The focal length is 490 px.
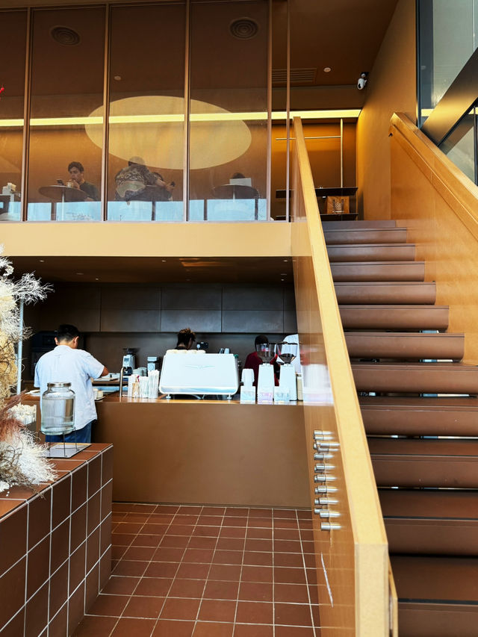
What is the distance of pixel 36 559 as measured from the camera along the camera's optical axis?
194 cm

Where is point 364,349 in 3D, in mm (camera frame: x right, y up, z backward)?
(721, -177, -2844)

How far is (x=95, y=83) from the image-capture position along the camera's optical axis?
204 inches

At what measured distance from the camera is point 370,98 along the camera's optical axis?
664 centimetres

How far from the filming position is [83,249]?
492 cm

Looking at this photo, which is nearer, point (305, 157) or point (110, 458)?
point (110, 458)

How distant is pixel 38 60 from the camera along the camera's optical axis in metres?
5.25

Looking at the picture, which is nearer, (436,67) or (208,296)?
(436,67)

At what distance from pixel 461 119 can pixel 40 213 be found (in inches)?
154

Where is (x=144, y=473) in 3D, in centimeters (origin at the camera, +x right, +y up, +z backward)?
(-82, -135, -430)

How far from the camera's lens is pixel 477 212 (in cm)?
272

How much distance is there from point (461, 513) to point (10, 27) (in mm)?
6179

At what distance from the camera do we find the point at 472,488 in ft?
7.06

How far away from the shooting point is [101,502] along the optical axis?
278cm

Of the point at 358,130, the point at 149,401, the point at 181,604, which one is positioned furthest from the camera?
the point at 358,130

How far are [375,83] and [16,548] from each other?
6432 millimetres

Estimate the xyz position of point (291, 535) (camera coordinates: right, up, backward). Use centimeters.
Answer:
(39, -161, -366)

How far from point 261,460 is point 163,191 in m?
2.77

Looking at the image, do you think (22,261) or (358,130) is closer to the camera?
(22,261)

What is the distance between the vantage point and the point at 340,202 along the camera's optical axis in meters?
7.18

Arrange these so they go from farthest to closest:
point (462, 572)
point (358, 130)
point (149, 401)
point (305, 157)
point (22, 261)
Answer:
1. point (358, 130)
2. point (22, 261)
3. point (149, 401)
4. point (305, 157)
5. point (462, 572)

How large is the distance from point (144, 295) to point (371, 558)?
277 inches

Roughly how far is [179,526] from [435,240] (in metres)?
2.84
